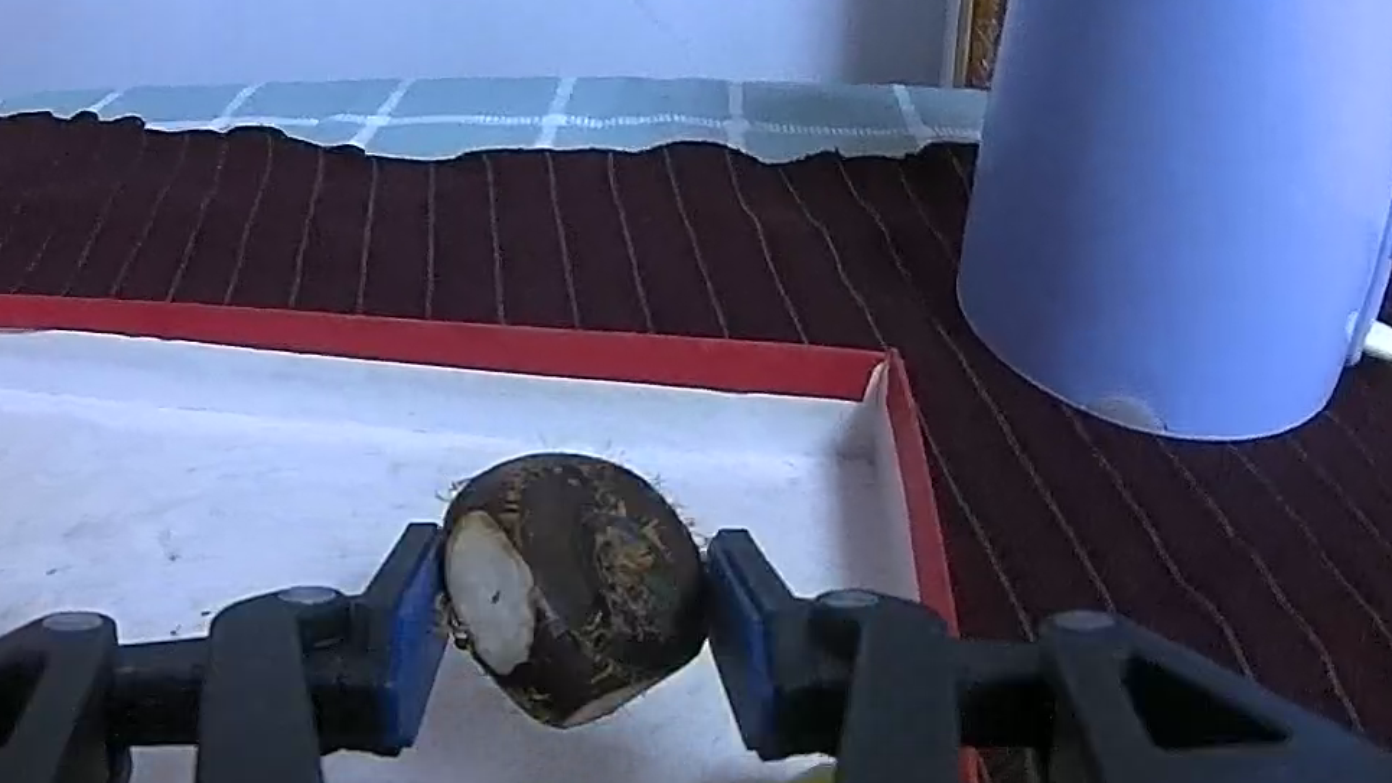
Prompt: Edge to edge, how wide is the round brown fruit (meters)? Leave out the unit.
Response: 0.031

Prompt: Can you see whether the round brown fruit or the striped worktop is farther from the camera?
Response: striped worktop

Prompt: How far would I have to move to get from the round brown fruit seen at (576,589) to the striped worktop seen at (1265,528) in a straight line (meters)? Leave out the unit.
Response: 0.237

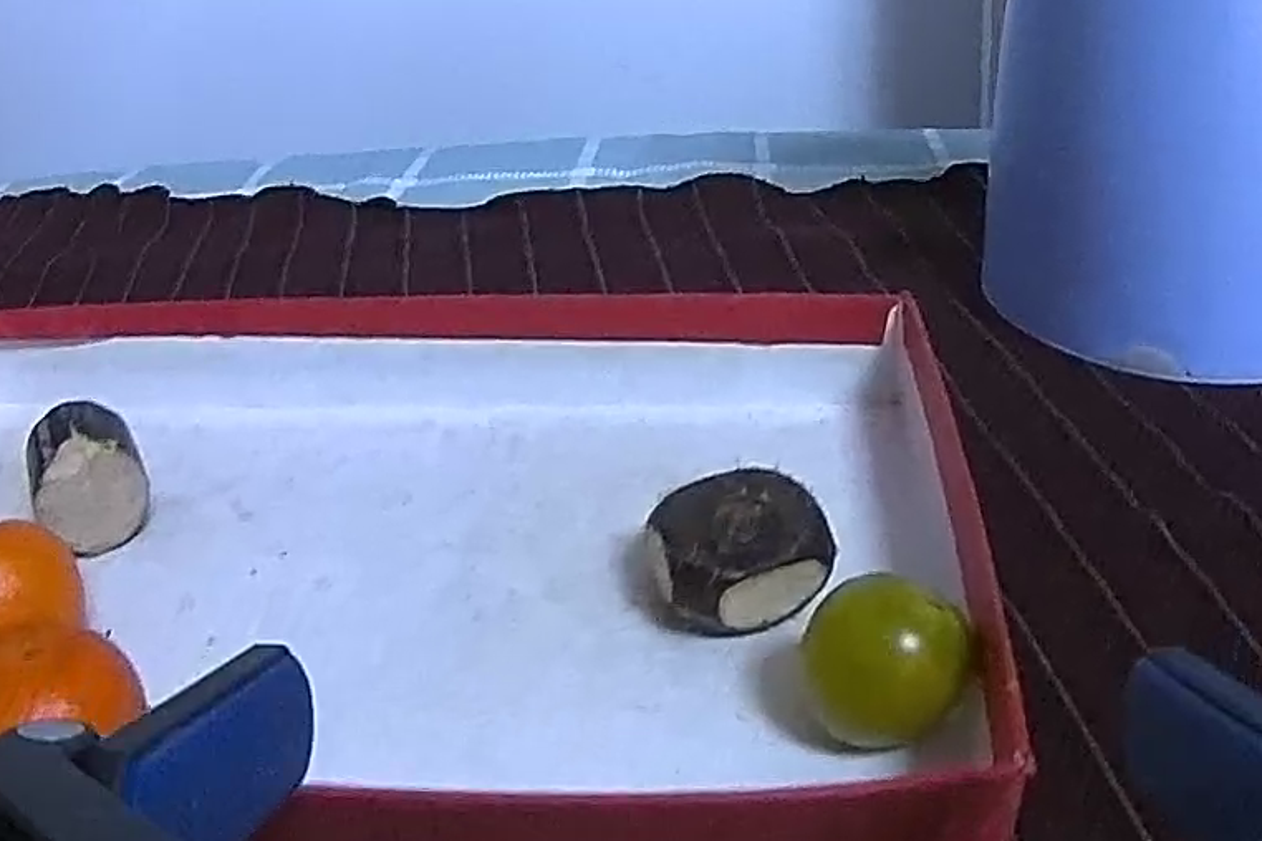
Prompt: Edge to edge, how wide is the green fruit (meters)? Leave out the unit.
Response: 0.033

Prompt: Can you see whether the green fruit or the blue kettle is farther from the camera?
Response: blue kettle

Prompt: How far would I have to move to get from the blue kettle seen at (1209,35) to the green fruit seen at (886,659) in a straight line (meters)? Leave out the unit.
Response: 0.231

